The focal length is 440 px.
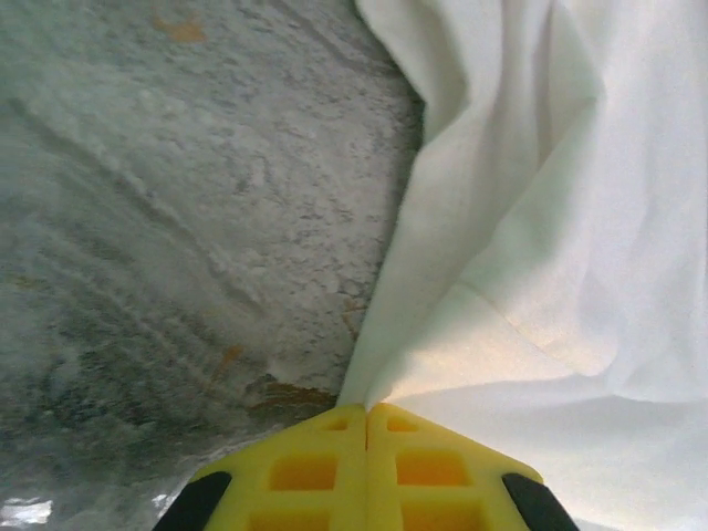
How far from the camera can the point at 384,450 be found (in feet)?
0.230

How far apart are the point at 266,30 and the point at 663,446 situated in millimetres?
185

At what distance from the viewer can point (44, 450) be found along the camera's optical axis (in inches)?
3.25

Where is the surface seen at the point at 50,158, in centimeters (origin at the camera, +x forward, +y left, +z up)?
(7.7, 5.6, 1.9)

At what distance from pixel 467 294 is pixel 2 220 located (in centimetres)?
9.6

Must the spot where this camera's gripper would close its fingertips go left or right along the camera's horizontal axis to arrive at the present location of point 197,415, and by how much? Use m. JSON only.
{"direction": "left", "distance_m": 0.036}

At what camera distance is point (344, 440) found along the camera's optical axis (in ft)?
0.242

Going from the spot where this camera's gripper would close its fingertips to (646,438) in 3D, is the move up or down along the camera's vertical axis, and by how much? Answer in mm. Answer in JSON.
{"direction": "down", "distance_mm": 26}

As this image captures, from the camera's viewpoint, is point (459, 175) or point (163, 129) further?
point (459, 175)

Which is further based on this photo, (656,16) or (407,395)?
(656,16)

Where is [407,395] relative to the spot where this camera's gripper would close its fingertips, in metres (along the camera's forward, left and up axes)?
(0.013, -0.010, 0.003)

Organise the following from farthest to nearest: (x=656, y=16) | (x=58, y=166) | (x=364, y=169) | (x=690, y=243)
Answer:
(x=690, y=243), (x=656, y=16), (x=364, y=169), (x=58, y=166)

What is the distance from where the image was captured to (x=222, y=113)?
88 mm

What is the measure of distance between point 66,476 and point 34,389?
0.019 metres

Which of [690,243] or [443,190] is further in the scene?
[690,243]

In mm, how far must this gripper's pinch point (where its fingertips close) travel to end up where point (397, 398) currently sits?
14

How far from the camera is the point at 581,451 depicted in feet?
0.455

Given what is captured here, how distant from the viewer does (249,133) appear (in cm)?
9.0

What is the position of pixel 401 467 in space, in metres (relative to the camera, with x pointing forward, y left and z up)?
(0.071, -0.007, -0.033)

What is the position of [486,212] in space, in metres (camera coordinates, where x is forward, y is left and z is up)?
(0.113, -0.033, 0.014)

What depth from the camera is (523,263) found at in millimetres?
109

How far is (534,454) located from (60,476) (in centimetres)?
12.2

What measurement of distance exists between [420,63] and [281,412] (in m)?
0.087

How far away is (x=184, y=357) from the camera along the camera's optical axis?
0.091 m

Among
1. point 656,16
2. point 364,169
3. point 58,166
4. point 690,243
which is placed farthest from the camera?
point 690,243

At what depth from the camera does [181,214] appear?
8.7 centimetres
